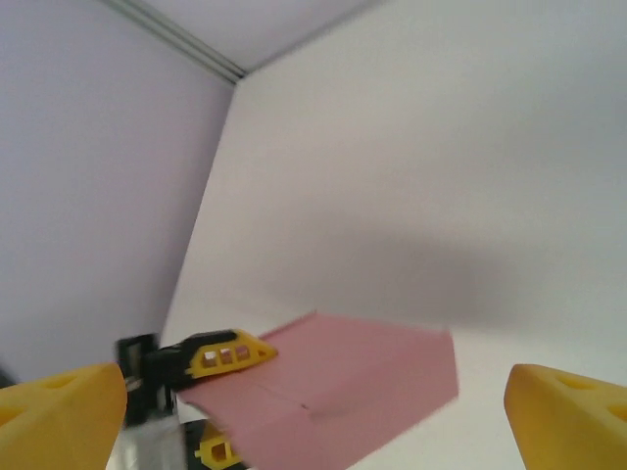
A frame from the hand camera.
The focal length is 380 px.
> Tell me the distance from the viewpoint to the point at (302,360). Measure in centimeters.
It's about 24.2 cm away.
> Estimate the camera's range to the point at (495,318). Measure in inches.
Close to 11.9 in.
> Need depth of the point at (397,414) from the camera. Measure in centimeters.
19.9 cm.
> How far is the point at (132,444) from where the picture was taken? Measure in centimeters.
That's 17.2 cm.
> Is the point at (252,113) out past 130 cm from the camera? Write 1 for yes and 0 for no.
0
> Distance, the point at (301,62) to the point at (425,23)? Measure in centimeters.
Just about 25.7 cm.
